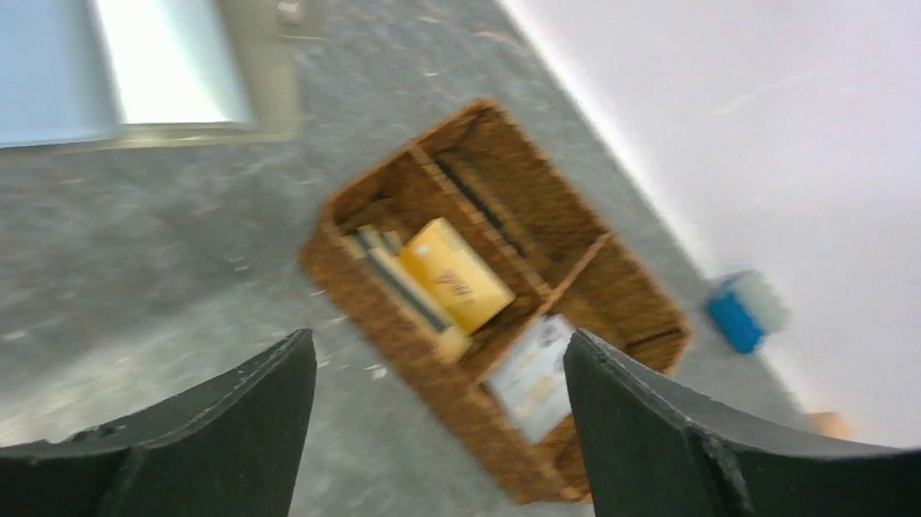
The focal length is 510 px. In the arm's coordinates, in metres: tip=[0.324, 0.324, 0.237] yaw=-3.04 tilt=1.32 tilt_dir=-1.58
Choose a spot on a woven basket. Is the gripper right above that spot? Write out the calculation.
Woven basket: at (552, 251)
Spot straight below the gripper: (313, 430)
Gap right in the image ≈ 0.199 m
Gap up in the image ≈ 0.169 m
Image right, in the arm's axes = (cos(yaw), sin(yaw)) = (cos(-3.04), sin(-3.04)) = (-0.995, -0.101)
Image up, in the arm's axes = (-sin(yaw), cos(yaw)) = (0.101, -0.995)
Move = gap right × image right + gap up × image up = 0.199 × (-0.995, -0.101) + 0.169 × (0.101, -0.995) = (-0.181, -0.188) m
New position = tip + move = (0.324, 0.324) + (-0.181, -0.188) = (0.143, 0.136) m
Distance to move = √((-0.181)² + (-0.188)²) = 0.261 m
Lined up (within 0.02 m)? 0.261 ≥ 0.02, so no
